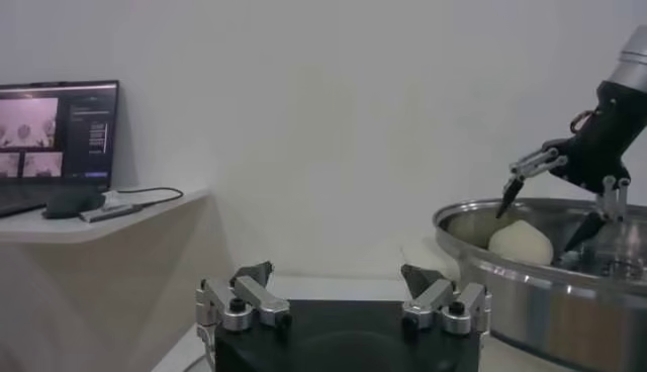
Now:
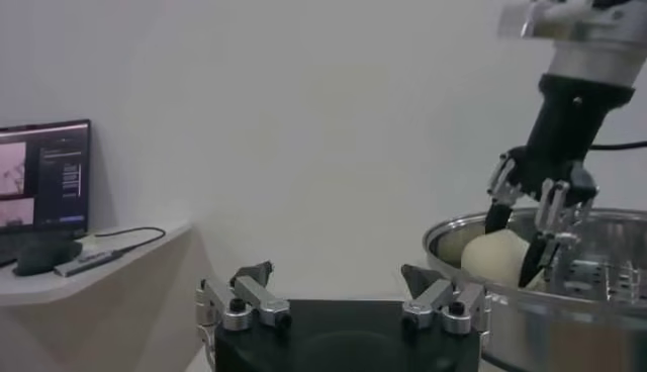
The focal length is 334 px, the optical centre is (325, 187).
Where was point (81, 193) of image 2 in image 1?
[106, 151]
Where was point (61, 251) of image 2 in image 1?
[86, 199]
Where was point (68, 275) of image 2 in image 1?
[91, 221]
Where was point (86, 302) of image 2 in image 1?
[104, 256]
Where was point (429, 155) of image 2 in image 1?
[447, 141]
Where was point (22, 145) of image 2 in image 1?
[54, 100]
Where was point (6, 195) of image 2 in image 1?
[37, 147]
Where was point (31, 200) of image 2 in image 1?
[60, 154]
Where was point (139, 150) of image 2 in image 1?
[163, 114]
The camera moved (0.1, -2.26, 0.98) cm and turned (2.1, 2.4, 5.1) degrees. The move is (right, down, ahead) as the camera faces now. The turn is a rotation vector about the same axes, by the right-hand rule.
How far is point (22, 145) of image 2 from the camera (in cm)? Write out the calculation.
In image 1: (54, 100)
Lens distortion: small
With the camera's turn undone = (54, 100) rotated by (-2.1, -2.4, -5.1) degrees = (26, 136)
Shift in y = 136 - 145 = -9 px, too small to triangulate
Depth: about 75.9 cm
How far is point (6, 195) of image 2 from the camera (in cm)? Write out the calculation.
In image 1: (37, 147)
Lens distortion: small
With the camera's turn undone = (37, 147) rotated by (-2.1, -2.4, -5.1) degrees = (10, 185)
Shift in y = 185 - 195 = -10 px
Pixels from centre = 185 - 187 = -2 px
Depth = (focal length * move down - pixels from centre * move ahead) / shift = (334 * (-2.26) - (-2) * 0.98) / (-10) = (-754.84 - (-1.96)) / (-10) = -752.88 / (-10) = 75.3 cm
